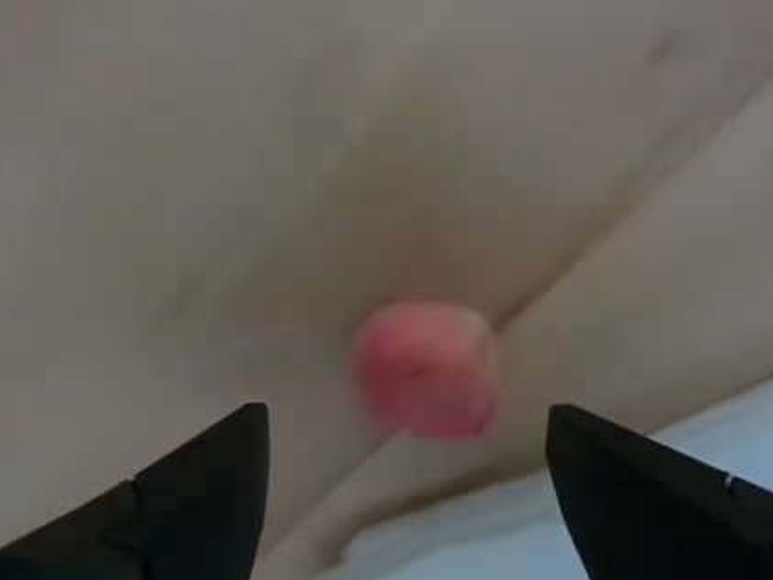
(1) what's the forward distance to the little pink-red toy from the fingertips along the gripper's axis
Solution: 16 millimetres
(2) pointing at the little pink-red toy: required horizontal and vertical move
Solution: right by 4 millimetres, up by 11 millimetres
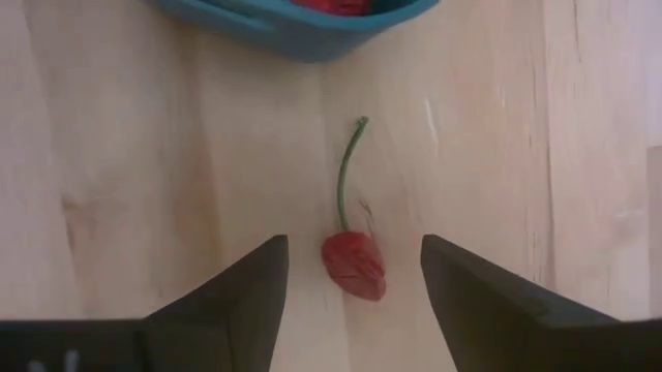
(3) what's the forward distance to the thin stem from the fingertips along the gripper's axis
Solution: 32 millimetres
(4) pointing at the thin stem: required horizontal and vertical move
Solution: right by 2 millimetres, up by 34 millimetres
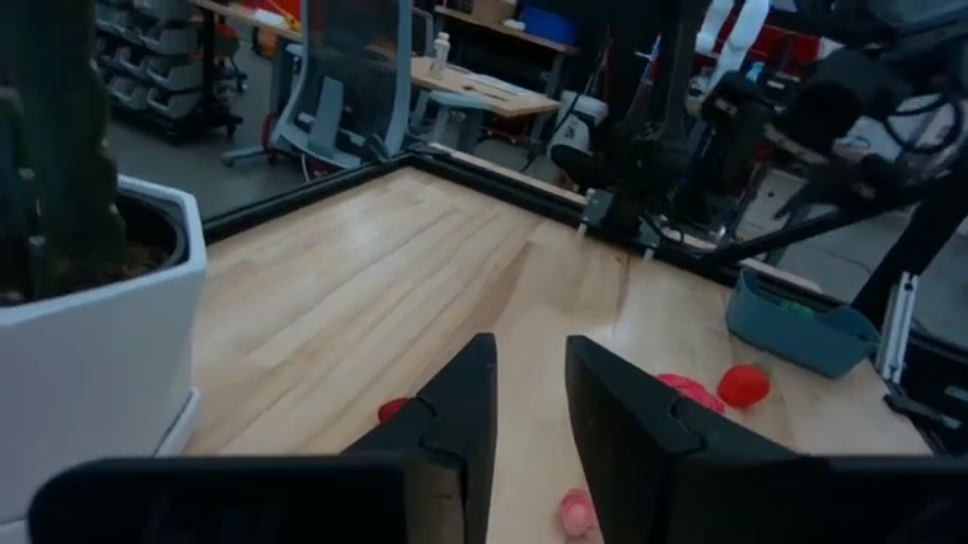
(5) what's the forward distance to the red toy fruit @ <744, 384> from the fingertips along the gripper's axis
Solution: 303 millimetres
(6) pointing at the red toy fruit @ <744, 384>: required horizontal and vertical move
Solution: right by 232 millimetres, down by 198 millimetres
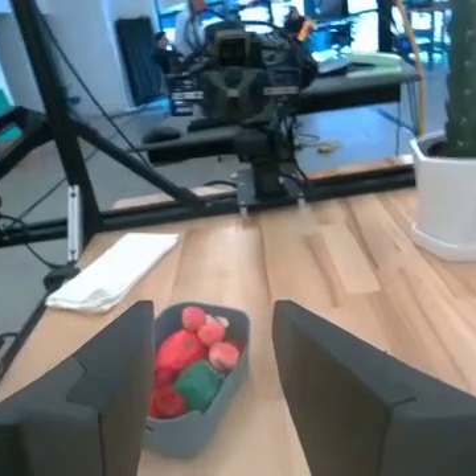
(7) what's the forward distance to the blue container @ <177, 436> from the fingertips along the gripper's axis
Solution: 184 millimetres
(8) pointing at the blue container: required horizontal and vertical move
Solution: left by 12 millimetres, down by 227 millimetres
